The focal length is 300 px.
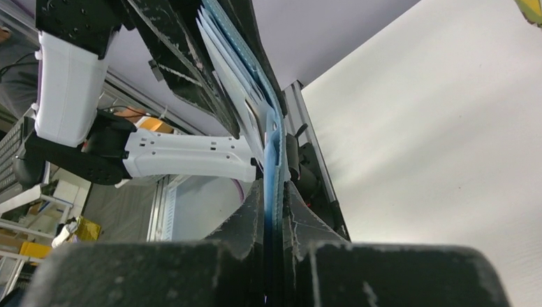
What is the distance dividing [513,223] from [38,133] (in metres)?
0.586

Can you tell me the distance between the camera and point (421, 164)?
1.446ft

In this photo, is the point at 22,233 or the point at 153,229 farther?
the point at 22,233

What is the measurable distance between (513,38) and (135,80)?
71.9 cm

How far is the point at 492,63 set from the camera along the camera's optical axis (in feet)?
1.439

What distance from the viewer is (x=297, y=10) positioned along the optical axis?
628 mm

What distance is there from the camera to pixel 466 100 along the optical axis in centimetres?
43.8

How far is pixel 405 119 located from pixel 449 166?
0.377 feet

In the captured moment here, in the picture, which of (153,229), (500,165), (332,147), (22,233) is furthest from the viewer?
(22,233)

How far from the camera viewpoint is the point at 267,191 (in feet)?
0.384

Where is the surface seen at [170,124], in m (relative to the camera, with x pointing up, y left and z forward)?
(0.075, 0.255, 0.777)

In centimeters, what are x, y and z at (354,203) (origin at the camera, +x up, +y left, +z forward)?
(-8.1, -13.6, 48.6)

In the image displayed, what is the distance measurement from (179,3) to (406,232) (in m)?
0.390

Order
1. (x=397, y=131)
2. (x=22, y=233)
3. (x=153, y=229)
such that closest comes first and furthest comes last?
1. (x=397, y=131)
2. (x=153, y=229)
3. (x=22, y=233)

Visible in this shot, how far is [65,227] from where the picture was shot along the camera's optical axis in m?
3.002

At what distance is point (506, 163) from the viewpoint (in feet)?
1.203

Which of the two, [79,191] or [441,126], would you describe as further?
[79,191]

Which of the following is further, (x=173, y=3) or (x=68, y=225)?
(x=68, y=225)

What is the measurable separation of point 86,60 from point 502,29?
572 millimetres

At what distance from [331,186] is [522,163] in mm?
269

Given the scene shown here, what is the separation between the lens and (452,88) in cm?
46.3

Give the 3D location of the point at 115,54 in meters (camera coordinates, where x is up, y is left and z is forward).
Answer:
(0.212, 0.331, 0.646)

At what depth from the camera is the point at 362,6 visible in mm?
636
